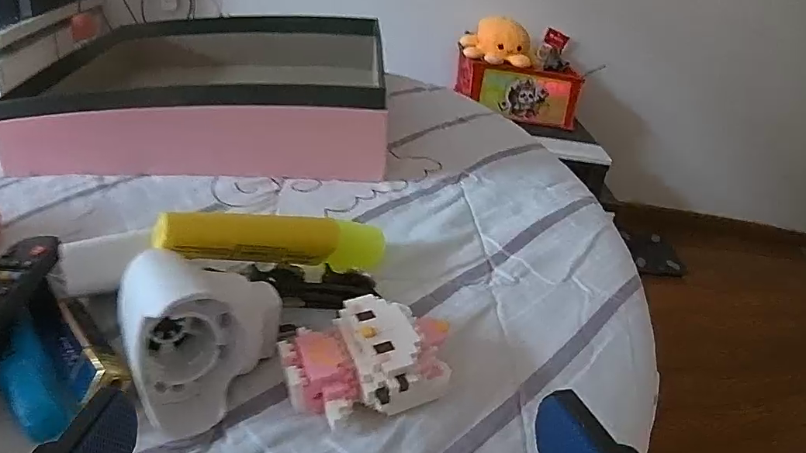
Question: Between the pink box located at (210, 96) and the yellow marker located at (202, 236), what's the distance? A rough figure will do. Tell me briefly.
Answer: ~0.12 m

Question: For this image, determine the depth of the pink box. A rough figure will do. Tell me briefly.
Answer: I'd say 0.26 m.

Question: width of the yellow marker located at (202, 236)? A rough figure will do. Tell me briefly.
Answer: 0.02 m wide.

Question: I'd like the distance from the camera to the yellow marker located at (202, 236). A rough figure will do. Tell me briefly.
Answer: Maybe 0.17 m.

